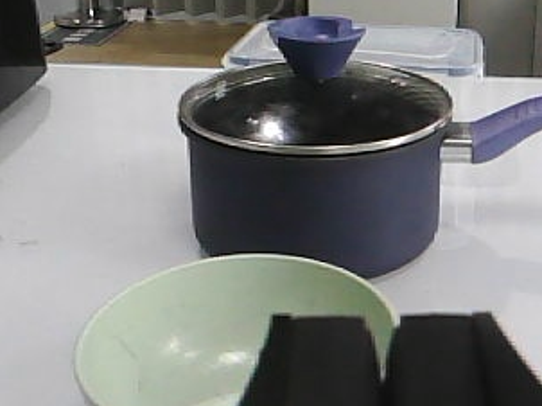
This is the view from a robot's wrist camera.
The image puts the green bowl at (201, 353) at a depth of 46 cm.
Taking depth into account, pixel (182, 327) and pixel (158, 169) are 26 cm apart.
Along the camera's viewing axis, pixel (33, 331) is 50 cm out.
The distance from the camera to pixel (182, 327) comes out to 45 cm.
